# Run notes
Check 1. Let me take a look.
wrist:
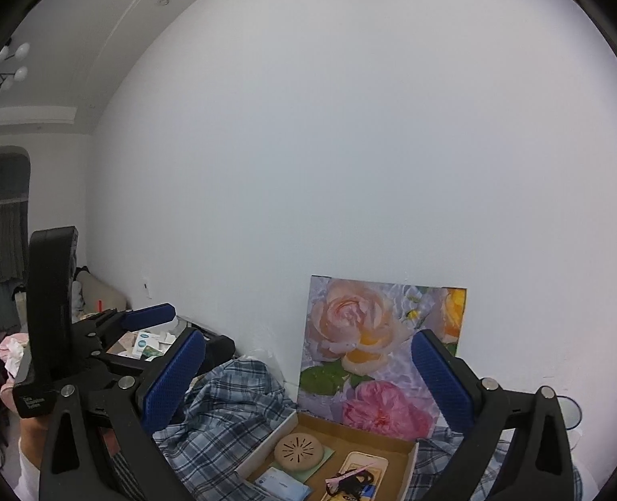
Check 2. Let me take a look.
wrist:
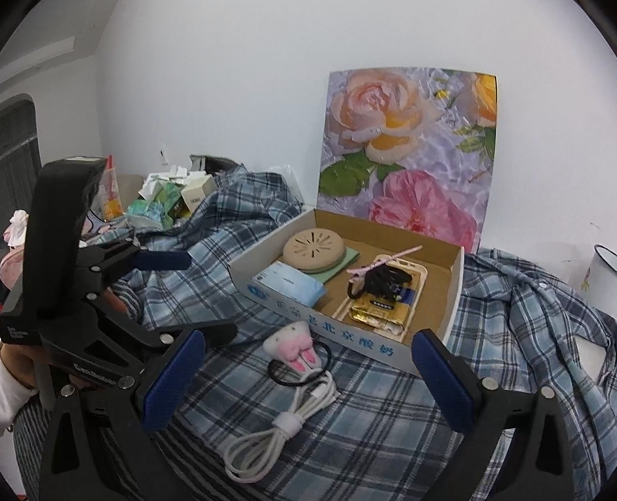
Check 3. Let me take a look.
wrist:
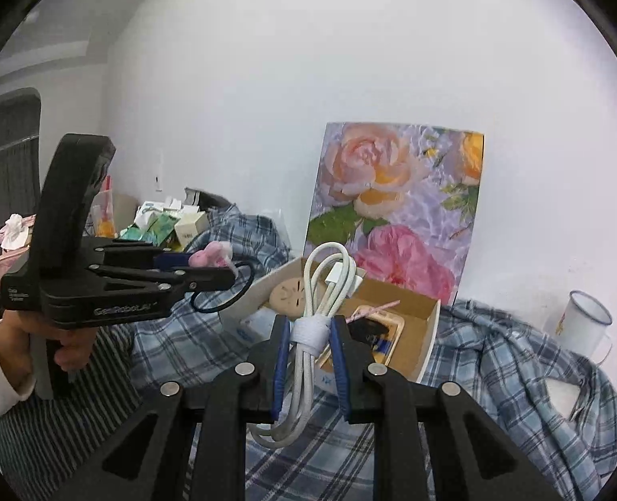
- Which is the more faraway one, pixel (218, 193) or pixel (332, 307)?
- Pixel (218, 193).
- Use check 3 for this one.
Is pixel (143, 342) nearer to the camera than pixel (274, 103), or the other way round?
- Pixel (143, 342).
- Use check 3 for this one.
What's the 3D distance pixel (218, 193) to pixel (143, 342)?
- 530 mm.
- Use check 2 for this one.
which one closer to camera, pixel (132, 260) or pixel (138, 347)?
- Pixel (138, 347).
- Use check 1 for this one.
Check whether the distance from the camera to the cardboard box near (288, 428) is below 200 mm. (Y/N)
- N.
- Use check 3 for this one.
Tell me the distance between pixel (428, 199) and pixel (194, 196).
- 601 mm.
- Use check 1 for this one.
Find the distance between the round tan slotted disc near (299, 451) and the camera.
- 306 mm.
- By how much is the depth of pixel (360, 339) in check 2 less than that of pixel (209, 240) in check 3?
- 249 mm.
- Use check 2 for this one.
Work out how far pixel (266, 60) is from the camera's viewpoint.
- 440 mm.
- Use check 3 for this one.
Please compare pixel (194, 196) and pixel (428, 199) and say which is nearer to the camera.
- Pixel (428, 199).
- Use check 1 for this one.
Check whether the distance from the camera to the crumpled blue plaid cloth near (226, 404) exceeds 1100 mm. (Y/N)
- N.
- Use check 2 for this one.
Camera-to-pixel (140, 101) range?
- 849 mm.
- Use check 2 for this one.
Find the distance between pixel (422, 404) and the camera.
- 156 mm.
